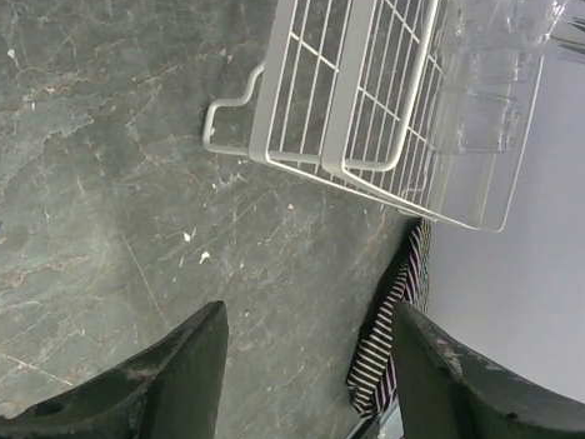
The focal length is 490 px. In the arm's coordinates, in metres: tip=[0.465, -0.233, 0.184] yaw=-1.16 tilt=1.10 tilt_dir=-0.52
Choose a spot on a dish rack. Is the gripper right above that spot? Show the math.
Dish rack: at (348, 96)
Spot straight below the gripper: (13, 226)
Gap right in the picture ≈ 0.138 m
Gap up in the picture ≈ 0.058 m
Picture right, in the arm's axes = (cos(yaw), sin(yaw)) = (cos(-1.16), sin(-1.16)) = (0.399, -0.917)
Picture up, in the arm's axes = (-sin(yaw), cos(yaw)) = (0.917, 0.399)
Move = gap right × picture right + gap up × picture up = 0.138 × (0.399, -0.917) + 0.058 × (0.917, 0.399) = (0.108, -0.103) m
New position = tip + move = (0.465, -0.233) + (0.108, -0.103) = (0.573, -0.336) m
Length of the move = √(0.108² + (-0.103)²) = 0.149 m
Lined up (within 0.02 m)? 0.149 ≥ 0.02, so no
